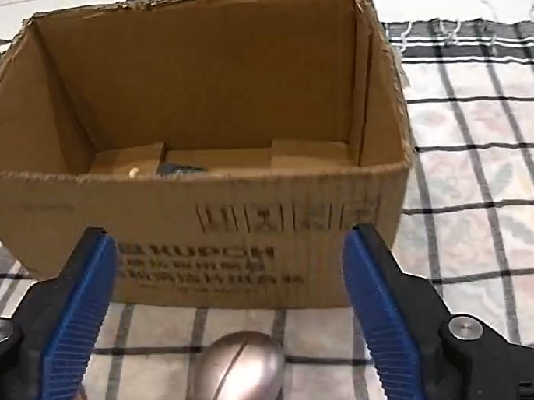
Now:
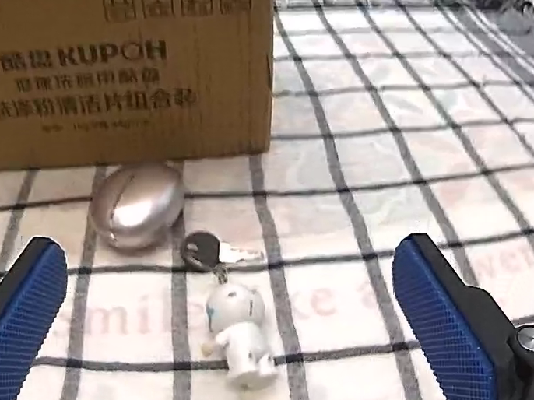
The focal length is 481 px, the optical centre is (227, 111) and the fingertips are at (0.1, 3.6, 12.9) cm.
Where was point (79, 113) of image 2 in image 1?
[176, 281]
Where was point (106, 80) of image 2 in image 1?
[206, 267]
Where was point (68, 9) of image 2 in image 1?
[159, 218]
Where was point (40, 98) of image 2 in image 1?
[133, 270]
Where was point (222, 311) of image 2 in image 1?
out of view
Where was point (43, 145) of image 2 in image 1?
[140, 293]
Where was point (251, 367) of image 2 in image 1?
out of view
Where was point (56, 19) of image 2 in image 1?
[147, 225]
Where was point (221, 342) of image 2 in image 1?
out of view
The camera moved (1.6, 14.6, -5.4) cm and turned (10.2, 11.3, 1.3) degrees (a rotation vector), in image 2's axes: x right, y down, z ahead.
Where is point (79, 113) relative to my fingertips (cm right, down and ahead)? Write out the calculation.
In image 1: (176, 281)
Lens distortion: small
With the camera's turn undone = (176, 281) rotated by (-10.2, -11.3, -1.3) degrees = (73, 398)
Disparity in y = 398 - 113 = 285 px
Pixels from centre = 398 - 111 = 287 px
Depth = (focal length · move down - pixels from centre · move ahead) / disparity = (481 · 14.6 - 287 · (-5.4)) / 285 = (7022.6 - (-1549.8)) / 285 = 8572.4 / 285 = 30.1 cm
Right of the camera ≈ -9.6 cm
Down from the camera ≈ 0.1 cm
Offset = (right, down, depth) - fingertips = (-9.6, 0.1, 30.1) - (0.1, 3.6, 12.9) = (-9.7, -3.5, 17.2) cm
If I closed now, would that point be between the fingertips? no
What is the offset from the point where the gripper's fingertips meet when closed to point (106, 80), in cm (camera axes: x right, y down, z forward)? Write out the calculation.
In image 1: (206, 267)
Lens distortion: small
With the camera's turn undone = (206, 267) rotated by (-10.2, -11.3, -1.3) degrees = (108, 377)
Disparity in y = 377 - 80 = 297 px
Pixels from centre = 377 - 111 = 266 px
Depth = (focal length · move down - pixels from centre · move ahead) / disparity = (481 · 14.6 - 266 · (-5.4)) / 297 = (7022.6 - (-1436.4)) / 297 = 8459 / 297 = 28.5 cm
Right of the camera ≈ -7.4 cm
Down from the camera ≈ -1.9 cm
Offset = (right, down, depth) - fingertips = (-7.4, -1.9, 28.5) - (0.1, 3.6, 12.9) = (-7.5, -5.5, 15.6) cm
If I closed now, would that point be between the fingertips? no
